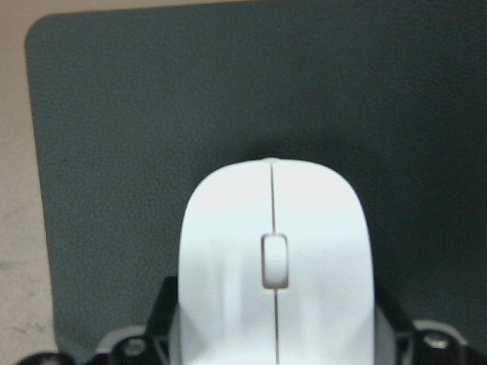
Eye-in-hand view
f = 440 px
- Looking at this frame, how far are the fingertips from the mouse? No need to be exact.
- 0.04 m
